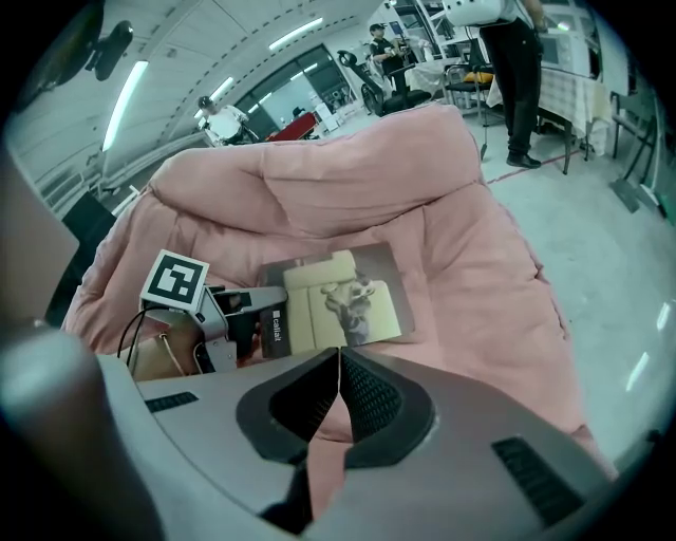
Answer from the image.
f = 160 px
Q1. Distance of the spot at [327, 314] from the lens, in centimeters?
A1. 23.2 cm.

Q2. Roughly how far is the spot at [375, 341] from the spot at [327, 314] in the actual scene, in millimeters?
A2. 81 mm.

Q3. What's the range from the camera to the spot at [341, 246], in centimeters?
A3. 33.2 cm.

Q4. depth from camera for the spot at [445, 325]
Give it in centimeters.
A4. 21.0 cm.

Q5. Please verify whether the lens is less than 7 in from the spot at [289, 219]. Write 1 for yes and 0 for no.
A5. 0

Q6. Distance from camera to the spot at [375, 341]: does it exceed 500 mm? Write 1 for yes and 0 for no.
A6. 0

